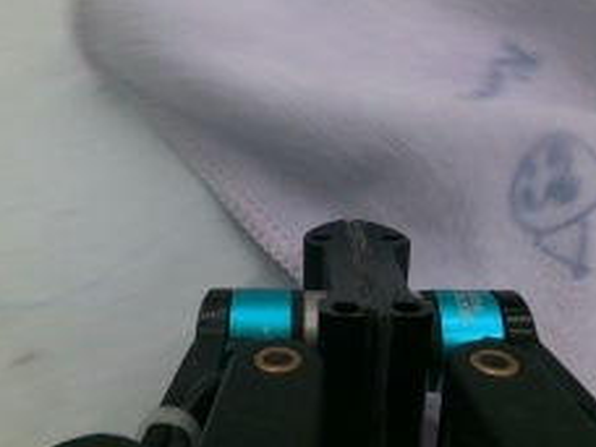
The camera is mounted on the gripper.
Along the camera's viewing axis, the cloth at x=471, y=126 is 11.7 cm out.
The cloth at x=471, y=126 and the spot at x=186, y=346 sit about 7.4 cm from each other.
The difference in camera distance, the spot at x=497, y=92 minus the spot at x=592, y=257, is 2.3 cm.
The spot at x=492, y=262 appears at a camera distance of 10.7 cm.
The spot at x=301, y=325 lies at roughly 8.3 cm from the camera.
The Euclidean distance from the spot at x=77, y=100 to the spot at x=497, y=92 measures 10.0 cm.
